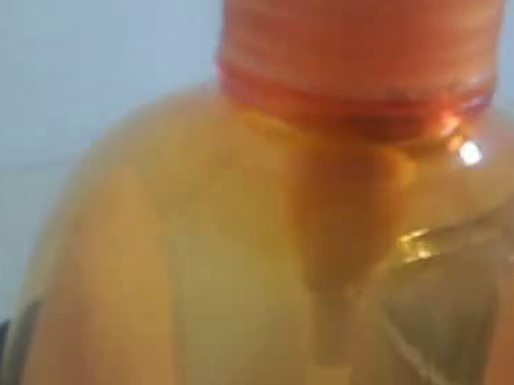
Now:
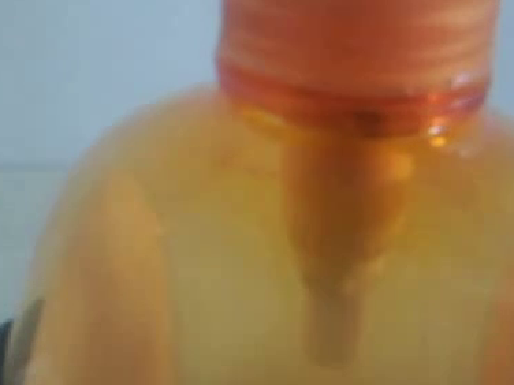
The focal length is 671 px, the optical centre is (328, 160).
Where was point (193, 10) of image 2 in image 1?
[71, 25]
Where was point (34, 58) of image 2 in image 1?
out of view
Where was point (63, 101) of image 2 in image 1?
out of view
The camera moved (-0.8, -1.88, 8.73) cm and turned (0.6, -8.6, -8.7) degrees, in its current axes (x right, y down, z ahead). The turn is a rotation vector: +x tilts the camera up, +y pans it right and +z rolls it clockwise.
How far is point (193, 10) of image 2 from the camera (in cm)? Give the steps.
Same point in image 1: (71, 25)
Lens distortion: small
With the camera's turn undone = (71, 25) rotated by (-0.6, 8.6, 8.7) degrees = (202, 10)
Shift in x = 202 − 193 = 9 px, too small to triangulate
Depth by eye ≈ 44.9 cm
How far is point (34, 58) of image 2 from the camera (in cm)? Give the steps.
Same point in image 1: out of view, so can't triangulate
Depth by eye ≈ 46.1 cm
